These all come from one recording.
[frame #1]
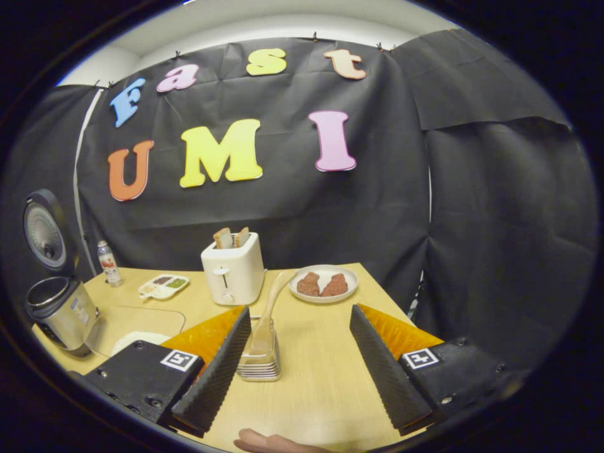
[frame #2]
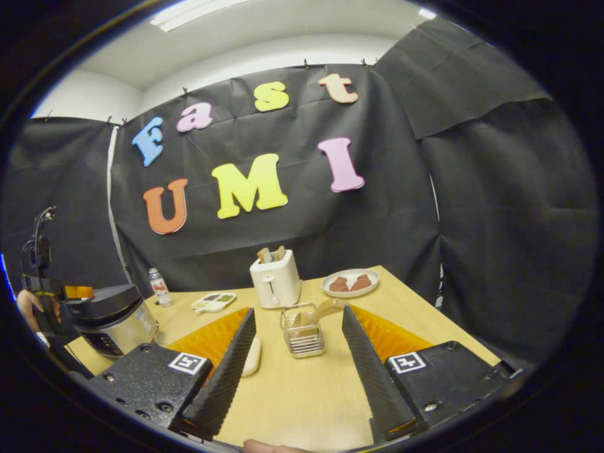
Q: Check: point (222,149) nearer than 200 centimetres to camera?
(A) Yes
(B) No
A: (A)
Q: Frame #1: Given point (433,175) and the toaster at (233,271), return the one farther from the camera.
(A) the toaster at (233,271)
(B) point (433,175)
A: (B)
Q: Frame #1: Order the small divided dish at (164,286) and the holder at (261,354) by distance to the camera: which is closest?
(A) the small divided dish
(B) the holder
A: (B)
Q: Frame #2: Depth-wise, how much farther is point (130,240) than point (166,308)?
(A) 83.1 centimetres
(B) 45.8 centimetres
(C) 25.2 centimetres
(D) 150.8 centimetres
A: (C)
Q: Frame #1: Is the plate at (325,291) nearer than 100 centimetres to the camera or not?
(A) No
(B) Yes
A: (B)
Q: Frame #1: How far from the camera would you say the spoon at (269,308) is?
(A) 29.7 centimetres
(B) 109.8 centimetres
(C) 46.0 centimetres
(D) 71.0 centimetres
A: (A)
